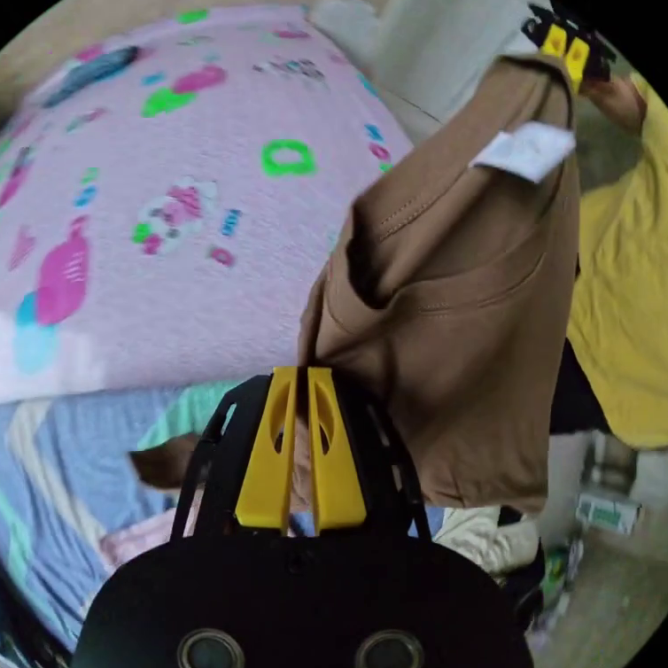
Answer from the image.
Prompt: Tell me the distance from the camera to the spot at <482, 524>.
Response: Roughly 10.3 inches.

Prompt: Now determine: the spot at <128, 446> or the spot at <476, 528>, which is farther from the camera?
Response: The spot at <476, 528>.

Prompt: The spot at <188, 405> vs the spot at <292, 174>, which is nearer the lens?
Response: The spot at <188, 405>.

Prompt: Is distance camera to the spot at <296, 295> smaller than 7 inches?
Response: No.

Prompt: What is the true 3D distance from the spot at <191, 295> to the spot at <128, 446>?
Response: Roughly 8.0 inches.

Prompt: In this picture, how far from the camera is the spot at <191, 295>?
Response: Roughly 11.4 inches.

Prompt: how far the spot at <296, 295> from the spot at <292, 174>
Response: Roughly 8.1 inches.

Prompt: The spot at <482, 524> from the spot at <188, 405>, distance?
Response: Roughly 17.4 inches.

